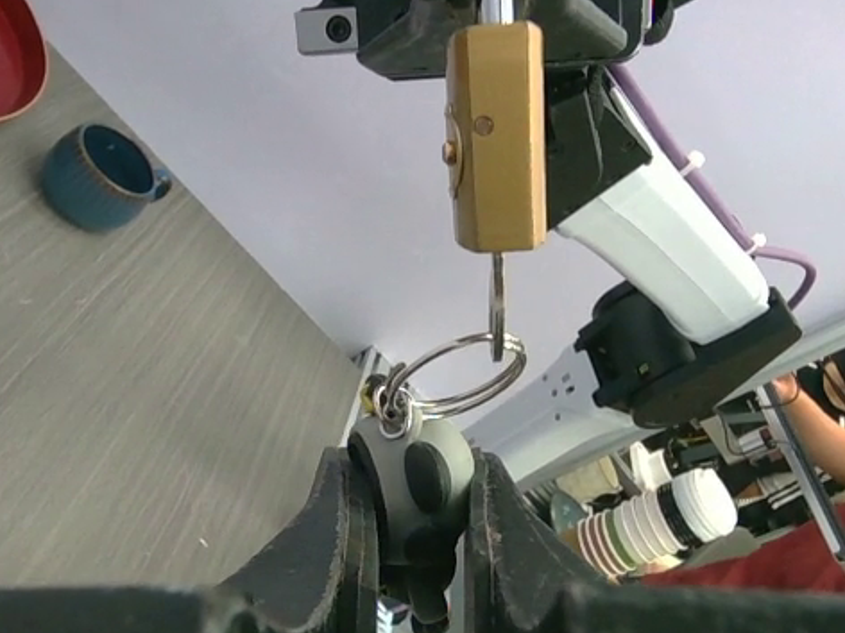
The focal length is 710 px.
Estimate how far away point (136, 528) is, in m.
0.528
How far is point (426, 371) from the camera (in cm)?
96.3
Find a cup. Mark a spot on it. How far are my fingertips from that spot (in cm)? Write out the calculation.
Where the fingertips would meet: pixel (422, 460), depth ≈ 14.9 cm
Cup: pixel (101, 181), depth ≈ 58.4 cm
Ahead = object depth - fingertip depth = 58.4 - 14.9 = 43.5 cm
Right of the fingertips ≈ -27.9 cm
Down from the fingertips ≈ -17.9 cm
Straight-line distance = √(ahead² + right² + down²) = √(43.5² + (-27.9)² + (-17.9)²) = 54.7 cm
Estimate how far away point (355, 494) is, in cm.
11.4
